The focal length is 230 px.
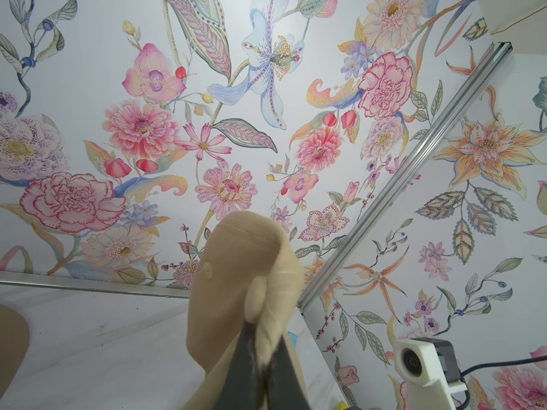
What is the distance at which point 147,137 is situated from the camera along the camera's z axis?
42.0cm

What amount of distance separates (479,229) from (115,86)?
2.738 ft

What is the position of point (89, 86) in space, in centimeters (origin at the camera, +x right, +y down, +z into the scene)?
(-29.1, -17.5, 34.5)

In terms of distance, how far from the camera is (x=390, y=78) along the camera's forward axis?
0.57 meters

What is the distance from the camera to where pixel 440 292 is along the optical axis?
61.8 cm

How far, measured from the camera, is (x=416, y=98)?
636 millimetres

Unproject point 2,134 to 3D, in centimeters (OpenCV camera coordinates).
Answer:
(-41.8, -10.1, 33.3)

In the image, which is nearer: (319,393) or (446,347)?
(446,347)

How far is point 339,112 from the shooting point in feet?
1.86

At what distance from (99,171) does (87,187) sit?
40 millimetres

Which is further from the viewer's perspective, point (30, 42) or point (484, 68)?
point (484, 68)

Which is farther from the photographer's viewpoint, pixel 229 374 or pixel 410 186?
pixel 410 186

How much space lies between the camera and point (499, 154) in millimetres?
600

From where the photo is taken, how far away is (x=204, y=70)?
0.40 m

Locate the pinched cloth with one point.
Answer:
(240,277)

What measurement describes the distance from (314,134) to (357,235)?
40.6 cm

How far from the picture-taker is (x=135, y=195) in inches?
18.41

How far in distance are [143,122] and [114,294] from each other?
0.35m
